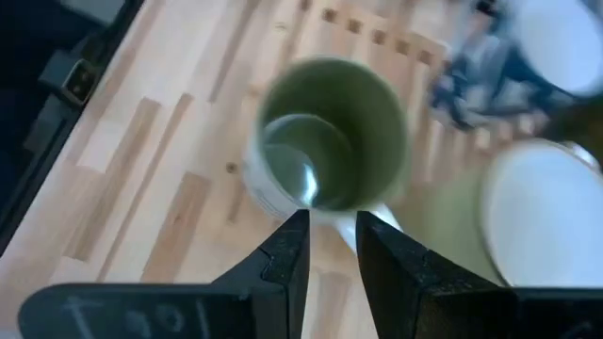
Along the gripper's pointing direction, how far is the fingertip plane from the mug at column 537, row 188?
(A) 8.4 in
(B) 2.4 in
(C) 4.5 in
(D) 1.3 in
B
How much left-right adjustment before the fingers are lined up with the mug at column 537, row 188?
(A) right 4.7 in
(B) left 4.7 in
A
